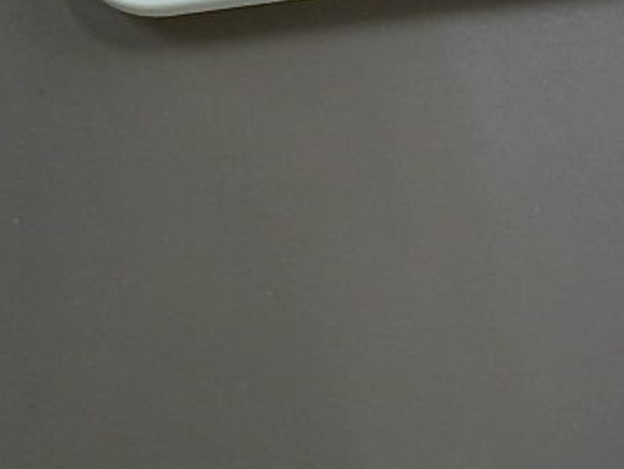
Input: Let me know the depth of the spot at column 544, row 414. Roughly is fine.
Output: Depth: 26 cm.
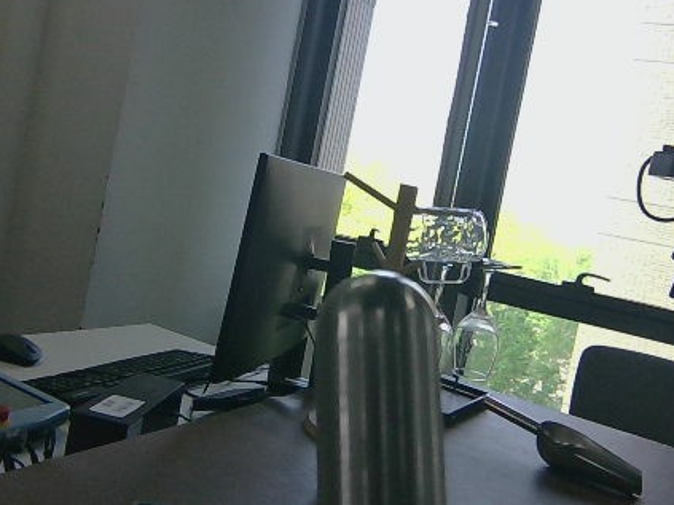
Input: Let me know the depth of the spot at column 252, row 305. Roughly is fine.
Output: Depth: 105 cm.
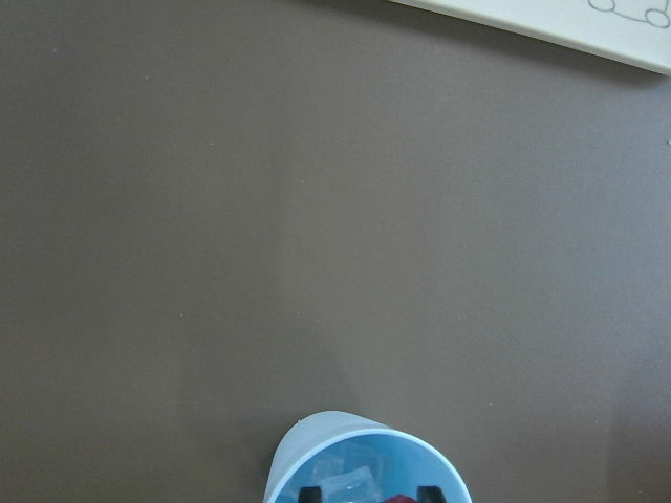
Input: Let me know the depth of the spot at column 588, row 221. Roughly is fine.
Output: Depth: 29 cm.
